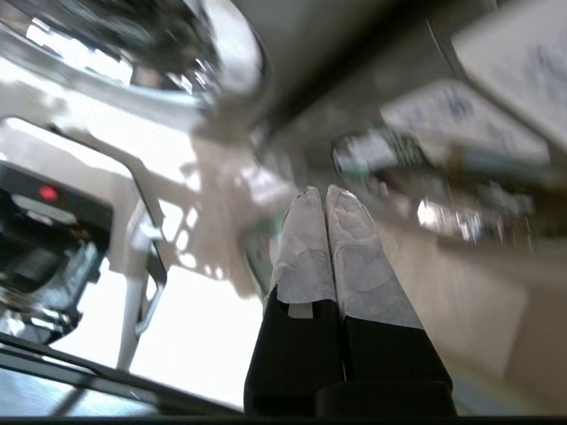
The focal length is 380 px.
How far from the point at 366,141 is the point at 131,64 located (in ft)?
1.269

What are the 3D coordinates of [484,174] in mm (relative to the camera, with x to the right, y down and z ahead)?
(250, -48, 475)

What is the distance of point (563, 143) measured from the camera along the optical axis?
1.148ft

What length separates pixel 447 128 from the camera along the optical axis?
41.9 cm

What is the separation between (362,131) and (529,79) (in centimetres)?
23.6

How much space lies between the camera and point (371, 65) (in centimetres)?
38.7

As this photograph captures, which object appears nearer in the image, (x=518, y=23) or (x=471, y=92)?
(x=518, y=23)

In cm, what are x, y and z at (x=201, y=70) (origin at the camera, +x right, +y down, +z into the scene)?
(-11.7, -20.3, 55.4)

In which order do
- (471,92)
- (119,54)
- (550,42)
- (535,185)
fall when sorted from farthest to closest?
(119,54)
(535,185)
(471,92)
(550,42)

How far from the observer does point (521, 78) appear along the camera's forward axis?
30.2 cm

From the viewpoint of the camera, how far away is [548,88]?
0.296 metres

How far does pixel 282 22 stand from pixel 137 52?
0.948 feet

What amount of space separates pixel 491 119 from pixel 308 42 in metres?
0.196

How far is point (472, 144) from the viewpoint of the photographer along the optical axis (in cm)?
42.4

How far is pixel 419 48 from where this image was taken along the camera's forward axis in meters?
0.334

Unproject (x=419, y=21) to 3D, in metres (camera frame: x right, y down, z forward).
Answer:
(0.109, -0.154, 0.308)

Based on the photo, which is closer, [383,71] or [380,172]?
[383,71]

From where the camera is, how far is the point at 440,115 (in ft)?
1.321

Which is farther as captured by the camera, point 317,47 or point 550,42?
point 317,47

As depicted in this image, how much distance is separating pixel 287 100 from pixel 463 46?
10.84 inches

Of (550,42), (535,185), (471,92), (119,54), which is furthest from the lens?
(119,54)

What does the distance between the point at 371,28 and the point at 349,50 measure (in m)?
0.044

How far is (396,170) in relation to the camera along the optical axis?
1.915 ft
